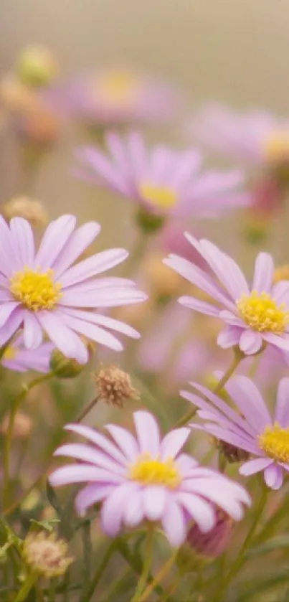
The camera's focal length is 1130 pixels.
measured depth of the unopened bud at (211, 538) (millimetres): 169
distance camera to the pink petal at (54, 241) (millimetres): 187
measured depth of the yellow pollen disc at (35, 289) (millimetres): 175
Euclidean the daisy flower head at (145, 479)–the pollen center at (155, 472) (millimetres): 2
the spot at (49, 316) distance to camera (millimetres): 173
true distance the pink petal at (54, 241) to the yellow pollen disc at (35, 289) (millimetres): 15
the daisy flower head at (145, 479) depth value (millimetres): 160
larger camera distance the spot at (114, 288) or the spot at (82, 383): spot at (82, 383)
